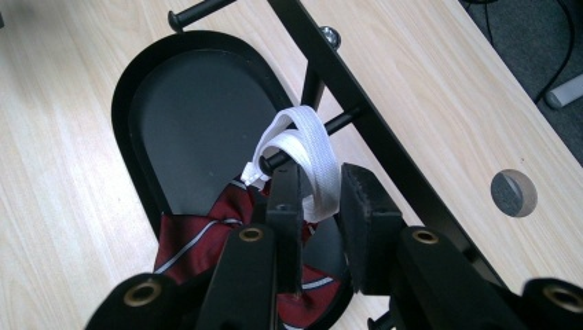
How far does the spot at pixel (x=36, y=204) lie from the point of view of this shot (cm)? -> 27.2 cm
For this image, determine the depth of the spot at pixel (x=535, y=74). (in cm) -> 113.2 cm
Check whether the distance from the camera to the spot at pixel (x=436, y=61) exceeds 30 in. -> no
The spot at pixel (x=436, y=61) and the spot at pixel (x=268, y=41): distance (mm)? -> 189 mm
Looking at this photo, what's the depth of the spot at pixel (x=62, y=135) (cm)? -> 28.8 cm
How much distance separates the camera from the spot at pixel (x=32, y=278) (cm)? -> 25.7 cm
